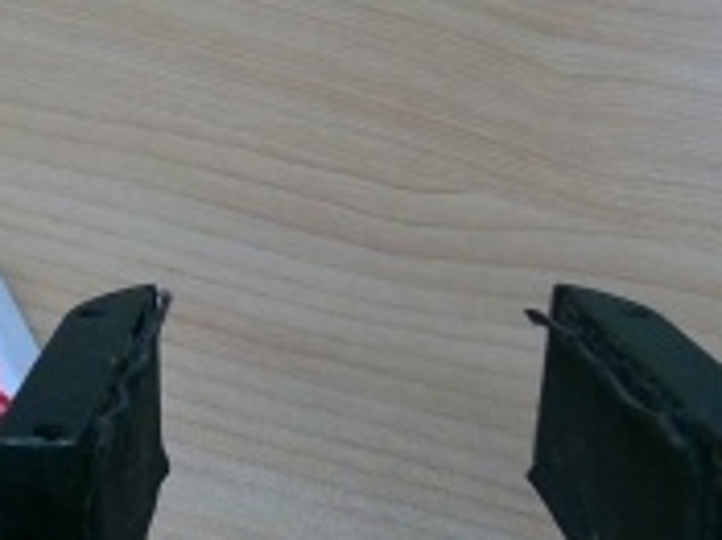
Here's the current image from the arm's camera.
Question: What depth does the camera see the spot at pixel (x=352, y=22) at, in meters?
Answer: ~0.236 m

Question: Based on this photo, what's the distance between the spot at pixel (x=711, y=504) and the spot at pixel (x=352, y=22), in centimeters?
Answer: ~18.5 cm

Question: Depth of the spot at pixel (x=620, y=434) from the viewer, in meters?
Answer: ~0.087 m

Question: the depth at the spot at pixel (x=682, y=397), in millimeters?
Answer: ~80 mm

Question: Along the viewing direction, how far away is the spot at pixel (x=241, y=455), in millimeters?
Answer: ~157 mm

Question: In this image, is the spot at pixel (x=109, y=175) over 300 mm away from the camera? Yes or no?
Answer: no

